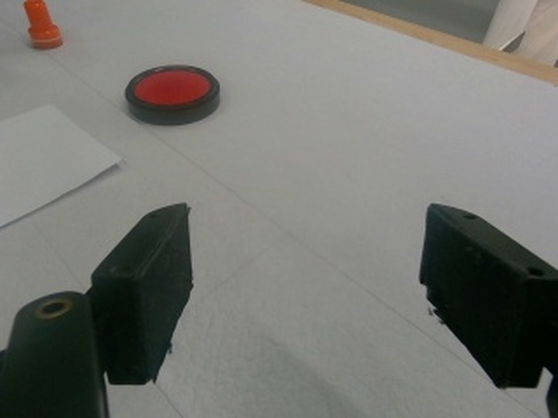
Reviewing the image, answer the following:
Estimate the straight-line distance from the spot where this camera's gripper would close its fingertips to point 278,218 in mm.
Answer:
93

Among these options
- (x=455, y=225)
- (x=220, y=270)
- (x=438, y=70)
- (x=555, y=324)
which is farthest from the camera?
(x=438, y=70)

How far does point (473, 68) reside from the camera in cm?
34.9

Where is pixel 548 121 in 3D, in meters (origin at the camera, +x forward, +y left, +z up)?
(0.288, -0.204, 0.067)

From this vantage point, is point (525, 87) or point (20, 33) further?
point (20, 33)

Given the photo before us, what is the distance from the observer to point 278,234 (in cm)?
19.7

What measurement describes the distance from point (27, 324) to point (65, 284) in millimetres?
124

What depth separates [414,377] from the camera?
0.148 m

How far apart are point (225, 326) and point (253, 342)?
0.045ft

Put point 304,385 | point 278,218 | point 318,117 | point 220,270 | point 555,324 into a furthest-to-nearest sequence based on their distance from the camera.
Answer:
point 318,117
point 278,218
point 220,270
point 304,385
point 555,324

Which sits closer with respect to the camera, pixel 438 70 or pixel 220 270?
pixel 220 270

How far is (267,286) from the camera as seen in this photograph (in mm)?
175

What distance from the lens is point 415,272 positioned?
0.601 feet

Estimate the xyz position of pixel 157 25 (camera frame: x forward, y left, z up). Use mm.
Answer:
(393, 127, 193)

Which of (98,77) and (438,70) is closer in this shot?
(98,77)

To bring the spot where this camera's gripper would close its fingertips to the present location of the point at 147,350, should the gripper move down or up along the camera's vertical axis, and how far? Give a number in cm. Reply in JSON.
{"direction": "down", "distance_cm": 2.1}

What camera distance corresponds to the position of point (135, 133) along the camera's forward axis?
0.839 ft

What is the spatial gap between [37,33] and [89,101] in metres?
0.121

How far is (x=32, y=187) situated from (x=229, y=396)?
0.165 meters

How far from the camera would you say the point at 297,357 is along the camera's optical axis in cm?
15.1

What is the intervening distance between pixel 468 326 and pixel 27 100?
32.4 centimetres

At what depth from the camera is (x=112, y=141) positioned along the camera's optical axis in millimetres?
249

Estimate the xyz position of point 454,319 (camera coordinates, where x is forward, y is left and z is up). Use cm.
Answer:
(8.8, -4.0, -2.5)

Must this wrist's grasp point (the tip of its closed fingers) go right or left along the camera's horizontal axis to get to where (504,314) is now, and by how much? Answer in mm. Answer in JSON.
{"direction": "right", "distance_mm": 35}

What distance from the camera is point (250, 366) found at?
14.8 centimetres

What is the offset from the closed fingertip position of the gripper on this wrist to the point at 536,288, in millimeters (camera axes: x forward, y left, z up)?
(-47, -37, -7)

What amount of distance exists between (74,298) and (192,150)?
0.610 ft
